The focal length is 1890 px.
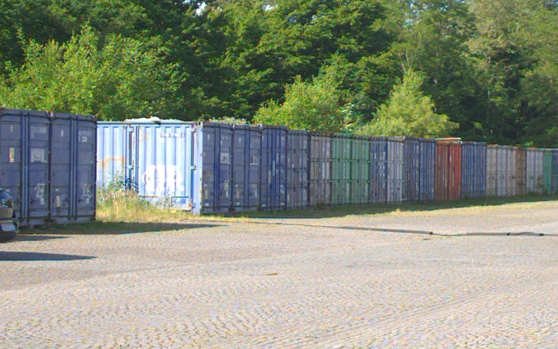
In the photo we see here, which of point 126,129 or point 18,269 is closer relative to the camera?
point 18,269

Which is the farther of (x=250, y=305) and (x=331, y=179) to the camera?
(x=331, y=179)

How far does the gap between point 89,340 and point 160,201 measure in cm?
3518

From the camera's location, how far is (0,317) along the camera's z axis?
19.1m

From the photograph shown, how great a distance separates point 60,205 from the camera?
41.8 metres

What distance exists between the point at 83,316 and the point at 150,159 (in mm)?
32963

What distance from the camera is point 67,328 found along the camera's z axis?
1787cm

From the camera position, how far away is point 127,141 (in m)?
52.2

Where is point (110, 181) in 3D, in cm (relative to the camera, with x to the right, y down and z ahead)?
(-396, 18, 4444)

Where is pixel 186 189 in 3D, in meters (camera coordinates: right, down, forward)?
(-2.52, 0.42, 51.61)

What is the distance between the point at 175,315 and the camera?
64.0ft

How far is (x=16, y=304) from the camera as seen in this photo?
2124 centimetres

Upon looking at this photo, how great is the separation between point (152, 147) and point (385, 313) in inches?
1253

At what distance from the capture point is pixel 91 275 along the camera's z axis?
27.0 meters

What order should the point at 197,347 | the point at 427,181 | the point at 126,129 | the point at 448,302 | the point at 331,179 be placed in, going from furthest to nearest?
1. the point at 427,181
2. the point at 331,179
3. the point at 126,129
4. the point at 448,302
5. the point at 197,347

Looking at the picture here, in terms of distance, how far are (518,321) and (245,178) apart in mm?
33945

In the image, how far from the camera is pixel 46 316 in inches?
760

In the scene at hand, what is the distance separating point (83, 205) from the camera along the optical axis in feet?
141

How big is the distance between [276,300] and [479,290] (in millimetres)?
3667

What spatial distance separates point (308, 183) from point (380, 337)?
41.0 metres

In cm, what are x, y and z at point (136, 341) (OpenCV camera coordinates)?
(-127, 146, 1674)

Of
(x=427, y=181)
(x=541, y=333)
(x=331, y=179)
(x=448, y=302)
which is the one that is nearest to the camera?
(x=541, y=333)
